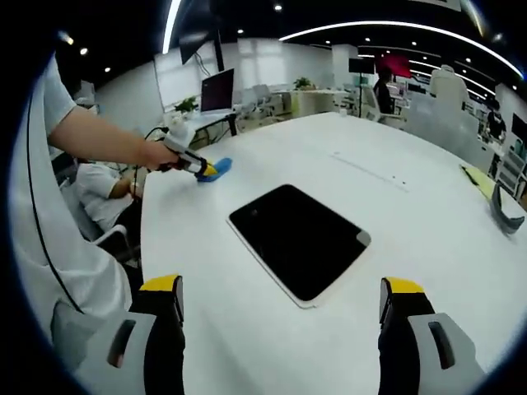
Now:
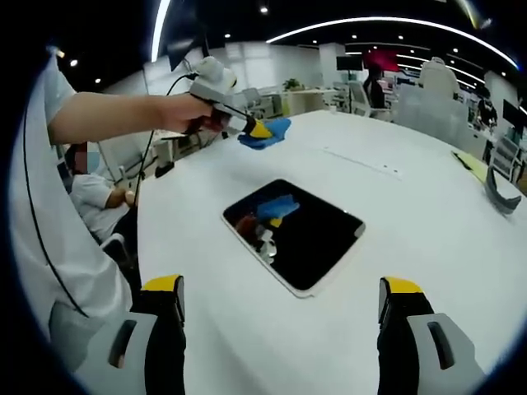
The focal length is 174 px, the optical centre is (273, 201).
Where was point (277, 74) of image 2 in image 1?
[289, 72]
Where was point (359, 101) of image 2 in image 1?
[370, 105]
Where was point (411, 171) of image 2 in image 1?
[418, 183]
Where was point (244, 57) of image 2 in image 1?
[256, 53]
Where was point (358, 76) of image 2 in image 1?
[369, 79]
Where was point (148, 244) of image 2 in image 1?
[152, 242]
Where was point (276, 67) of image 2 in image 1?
[288, 65]
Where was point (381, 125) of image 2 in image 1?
[390, 132]
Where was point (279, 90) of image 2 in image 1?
[290, 88]
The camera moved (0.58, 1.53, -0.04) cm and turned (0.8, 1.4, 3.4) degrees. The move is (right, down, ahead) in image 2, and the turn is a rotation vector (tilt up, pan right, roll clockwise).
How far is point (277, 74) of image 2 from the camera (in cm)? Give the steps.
Match in image 1: (289, 72)
Lens distortion: too large to triangulate
Depth: about 387.8 cm
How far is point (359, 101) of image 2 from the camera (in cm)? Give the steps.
Match in image 1: (370, 105)
Lens distortion: too large to triangulate
Depth: about 169.1 cm
